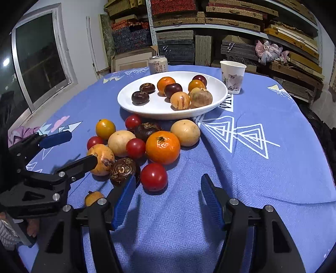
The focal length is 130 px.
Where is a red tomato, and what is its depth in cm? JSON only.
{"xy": [153, 177], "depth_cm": 13.1}
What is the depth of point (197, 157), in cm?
17.2
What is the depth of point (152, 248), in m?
0.096
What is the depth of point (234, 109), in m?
0.246
